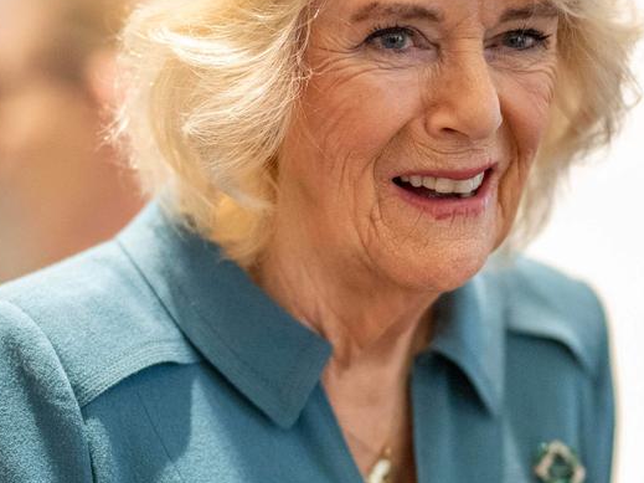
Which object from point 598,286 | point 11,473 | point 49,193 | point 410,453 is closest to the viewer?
point 11,473

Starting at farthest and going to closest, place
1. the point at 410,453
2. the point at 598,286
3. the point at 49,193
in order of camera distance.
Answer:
the point at 598,286 > the point at 49,193 > the point at 410,453

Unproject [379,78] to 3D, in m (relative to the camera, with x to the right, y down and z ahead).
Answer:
(0.06, -0.17, 1.53)

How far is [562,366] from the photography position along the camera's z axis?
6.31 feet

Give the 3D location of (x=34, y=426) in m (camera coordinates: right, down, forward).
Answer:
(-0.29, 0.19, 1.48)

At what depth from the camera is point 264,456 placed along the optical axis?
5.23ft

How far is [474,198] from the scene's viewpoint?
1.61 metres

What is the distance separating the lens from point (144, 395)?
1.55 m

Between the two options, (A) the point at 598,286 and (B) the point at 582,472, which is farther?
(A) the point at 598,286

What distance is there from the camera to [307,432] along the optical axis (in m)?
1.64

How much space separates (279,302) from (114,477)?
293mm

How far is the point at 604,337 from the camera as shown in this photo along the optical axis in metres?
2.03

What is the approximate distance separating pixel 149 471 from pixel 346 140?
41 cm

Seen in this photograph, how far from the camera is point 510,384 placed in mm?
1866

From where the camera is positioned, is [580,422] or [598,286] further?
[598,286]

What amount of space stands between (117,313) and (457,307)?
463 millimetres

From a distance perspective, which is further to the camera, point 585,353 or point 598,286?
point 598,286

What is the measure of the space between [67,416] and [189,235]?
281 mm

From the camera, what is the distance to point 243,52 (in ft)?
5.01

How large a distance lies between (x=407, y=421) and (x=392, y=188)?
1.09 ft

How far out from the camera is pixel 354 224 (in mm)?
1587

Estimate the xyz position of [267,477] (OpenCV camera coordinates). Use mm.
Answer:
(-59, 255, 1585)

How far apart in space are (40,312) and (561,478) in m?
0.70
